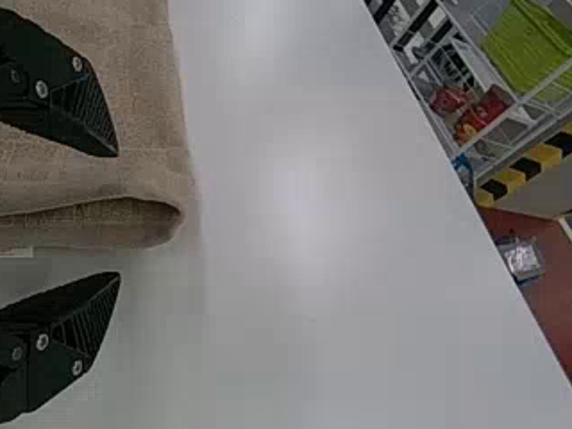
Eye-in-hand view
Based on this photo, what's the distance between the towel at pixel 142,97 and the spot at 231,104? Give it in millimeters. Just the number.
118
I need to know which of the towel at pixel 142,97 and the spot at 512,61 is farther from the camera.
spot at 512,61
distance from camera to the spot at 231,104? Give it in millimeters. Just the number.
382
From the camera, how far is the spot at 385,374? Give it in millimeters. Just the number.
291
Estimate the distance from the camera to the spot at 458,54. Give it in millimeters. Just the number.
2048
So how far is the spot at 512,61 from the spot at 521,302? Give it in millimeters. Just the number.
1348
